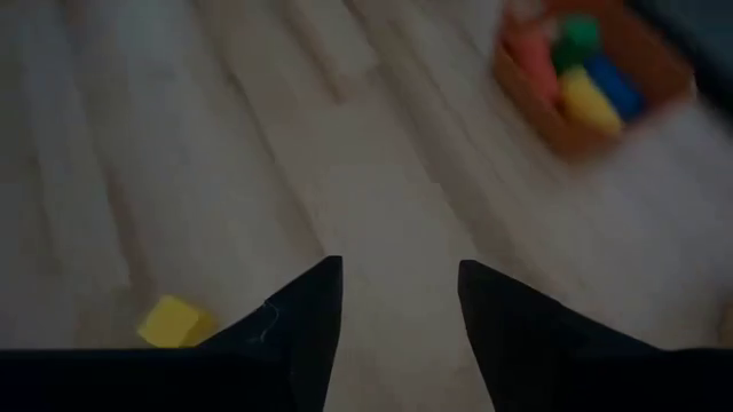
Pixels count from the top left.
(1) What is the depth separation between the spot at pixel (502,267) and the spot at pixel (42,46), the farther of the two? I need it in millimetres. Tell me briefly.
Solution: 88 mm more distance.
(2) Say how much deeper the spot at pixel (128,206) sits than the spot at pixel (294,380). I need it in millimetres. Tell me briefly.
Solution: My estimate is 244 mm.
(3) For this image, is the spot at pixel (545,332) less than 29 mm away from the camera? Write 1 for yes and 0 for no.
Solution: 0
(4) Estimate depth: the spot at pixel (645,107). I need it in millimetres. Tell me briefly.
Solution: Maybe 314 mm.
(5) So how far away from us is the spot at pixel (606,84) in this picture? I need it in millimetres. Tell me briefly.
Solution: Around 322 mm.
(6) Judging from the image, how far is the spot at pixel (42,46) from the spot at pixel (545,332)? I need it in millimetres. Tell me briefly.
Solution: Close to 512 mm.
